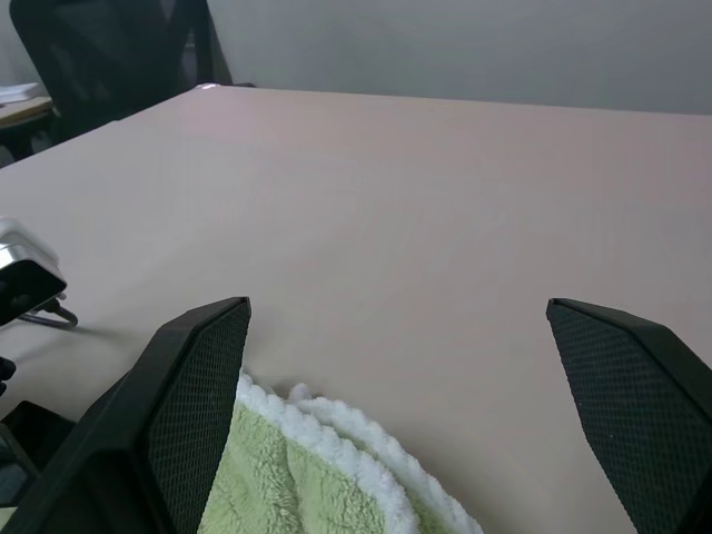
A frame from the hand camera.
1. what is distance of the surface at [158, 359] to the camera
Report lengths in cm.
The depth is 6.8 cm.
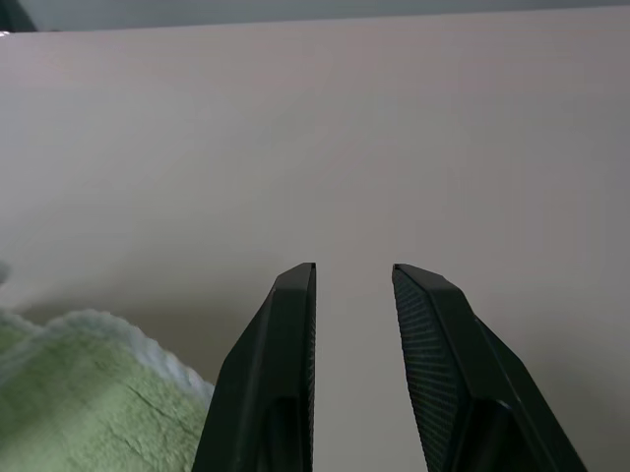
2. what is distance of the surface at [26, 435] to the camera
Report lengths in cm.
The depth is 15.7 cm.
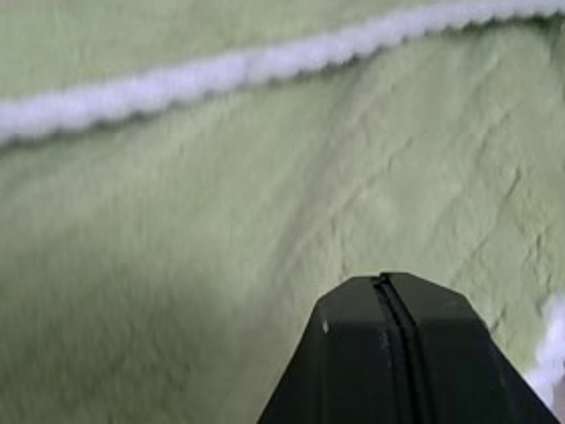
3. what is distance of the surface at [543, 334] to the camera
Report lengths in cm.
The depth is 16.5 cm.
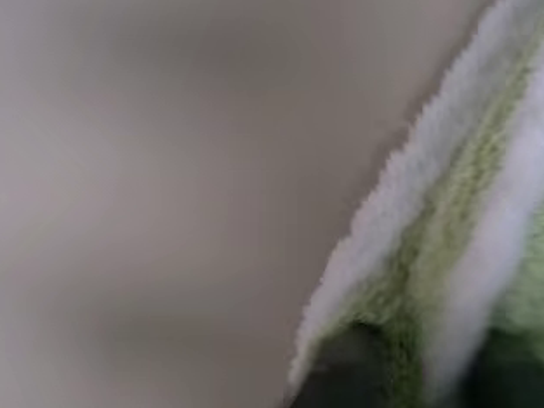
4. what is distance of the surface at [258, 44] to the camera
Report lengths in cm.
The depth is 11.2 cm.
